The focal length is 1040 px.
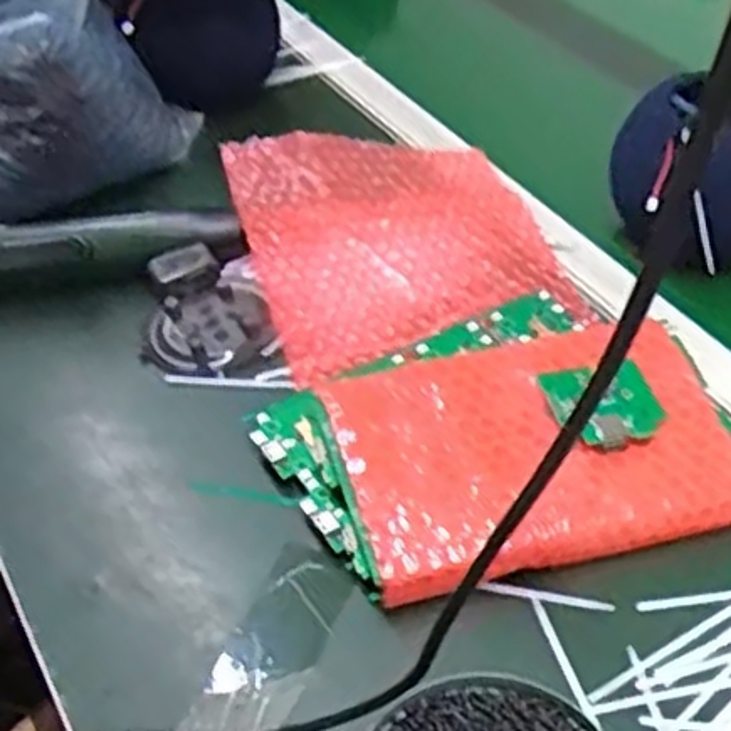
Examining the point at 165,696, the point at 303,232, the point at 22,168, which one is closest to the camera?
the point at 165,696

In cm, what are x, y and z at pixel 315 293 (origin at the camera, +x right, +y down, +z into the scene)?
(-3.2, -4.5, 68.5)

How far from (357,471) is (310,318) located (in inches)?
6.55

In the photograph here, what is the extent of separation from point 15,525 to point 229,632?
0.544 feet

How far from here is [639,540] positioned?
520 millimetres

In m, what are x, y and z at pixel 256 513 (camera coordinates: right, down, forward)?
(-0.059, 0.080, 0.557)

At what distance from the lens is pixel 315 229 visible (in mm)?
718

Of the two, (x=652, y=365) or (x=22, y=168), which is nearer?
(x=652, y=365)

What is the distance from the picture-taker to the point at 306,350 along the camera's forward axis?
652 mm

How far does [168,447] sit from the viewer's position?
605mm

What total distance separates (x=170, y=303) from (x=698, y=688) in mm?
412

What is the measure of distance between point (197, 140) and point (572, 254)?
33.6 centimetres

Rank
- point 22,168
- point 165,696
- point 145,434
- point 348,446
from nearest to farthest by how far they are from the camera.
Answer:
point 165,696
point 348,446
point 145,434
point 22,168

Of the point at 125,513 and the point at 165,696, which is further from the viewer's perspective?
the point at 125,513

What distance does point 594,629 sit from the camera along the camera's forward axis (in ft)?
1.614

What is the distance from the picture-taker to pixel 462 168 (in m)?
0.769

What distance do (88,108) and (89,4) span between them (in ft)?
0.217

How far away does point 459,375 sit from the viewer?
0.572m

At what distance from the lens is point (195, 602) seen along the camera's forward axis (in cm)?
51.8

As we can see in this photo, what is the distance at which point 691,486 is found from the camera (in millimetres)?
530

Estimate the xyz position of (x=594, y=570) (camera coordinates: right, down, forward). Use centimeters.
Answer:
(11.6, 10.4, 51.6)

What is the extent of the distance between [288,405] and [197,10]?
1.265 feet

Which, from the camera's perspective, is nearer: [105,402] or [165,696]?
[165,696]
